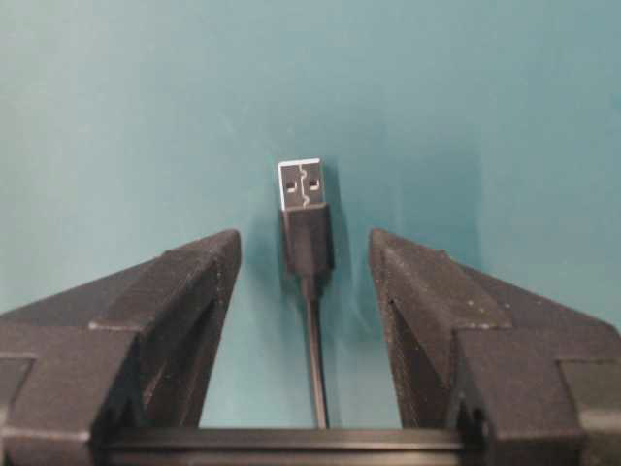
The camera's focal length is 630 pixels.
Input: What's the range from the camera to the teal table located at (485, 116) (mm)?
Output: 134 millimeters
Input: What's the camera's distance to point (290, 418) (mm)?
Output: 144 millimeters
